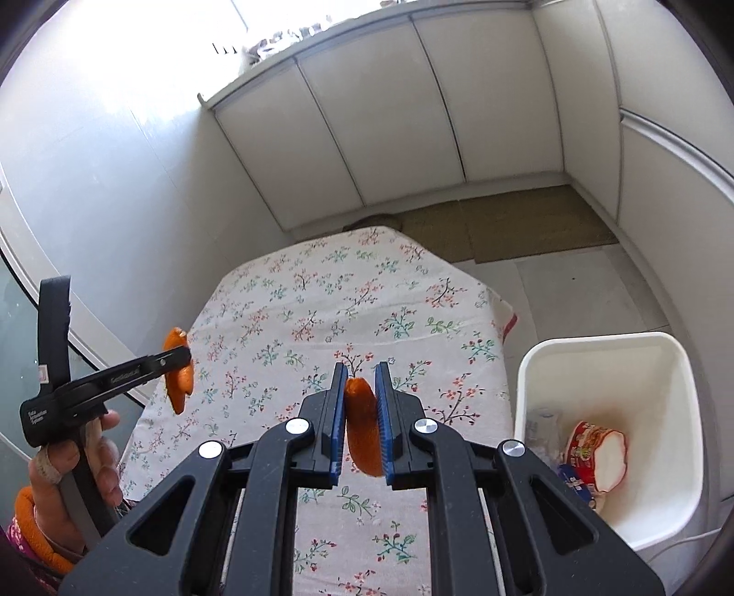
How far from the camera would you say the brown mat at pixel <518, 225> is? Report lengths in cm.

approx. 78.3 centimeters

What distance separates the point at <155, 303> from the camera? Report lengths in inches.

approx. 24.5 inches

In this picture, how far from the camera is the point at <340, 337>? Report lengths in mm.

approx. 376 millimeters

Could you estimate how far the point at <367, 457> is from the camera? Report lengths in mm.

approx. 114 millimeters

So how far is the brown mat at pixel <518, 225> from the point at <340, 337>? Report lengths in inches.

approx. 28.8 inches

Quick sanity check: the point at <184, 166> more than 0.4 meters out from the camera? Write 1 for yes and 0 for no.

1

